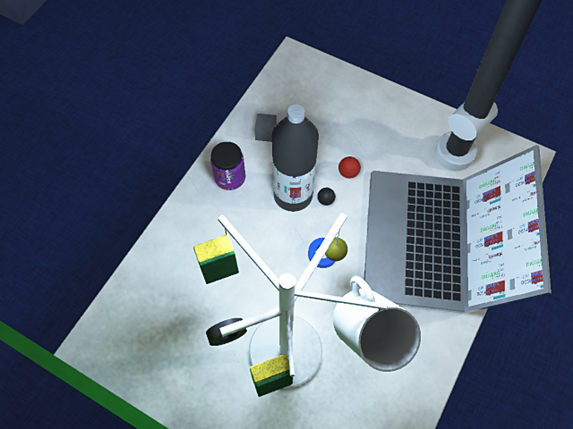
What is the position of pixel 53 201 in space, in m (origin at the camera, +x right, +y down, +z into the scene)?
(-0.862, -0.048, 2.169)

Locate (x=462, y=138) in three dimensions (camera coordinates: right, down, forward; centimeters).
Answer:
(36.5, -15.9, 124.4)

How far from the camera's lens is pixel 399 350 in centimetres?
85.8

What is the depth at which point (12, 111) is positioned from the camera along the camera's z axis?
234.4cm

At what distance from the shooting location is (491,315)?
6.542 feet

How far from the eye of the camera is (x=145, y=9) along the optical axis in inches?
101.71

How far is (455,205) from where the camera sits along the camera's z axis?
1297 millimetres

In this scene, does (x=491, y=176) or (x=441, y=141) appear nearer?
(x=491, y=176)

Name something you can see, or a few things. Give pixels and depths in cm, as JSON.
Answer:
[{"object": "sponge", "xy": [217, 259], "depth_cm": 92.3}, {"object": "laptop", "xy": [458, 237], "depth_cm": 126.4}, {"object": "ball", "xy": [349, 167], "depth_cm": 129.9}]

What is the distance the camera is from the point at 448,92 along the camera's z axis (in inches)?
94.23

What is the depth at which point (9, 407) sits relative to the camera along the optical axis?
185.0 centimetres

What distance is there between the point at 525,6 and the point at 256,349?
0.76 metres

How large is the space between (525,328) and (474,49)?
3.866 feet

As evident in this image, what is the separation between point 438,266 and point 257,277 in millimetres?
374

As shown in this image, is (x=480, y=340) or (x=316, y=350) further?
(x=480, y=340)

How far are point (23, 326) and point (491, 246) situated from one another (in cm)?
153.2

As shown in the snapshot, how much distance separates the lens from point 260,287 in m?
1.23

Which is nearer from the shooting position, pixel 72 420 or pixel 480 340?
pixel 72 420
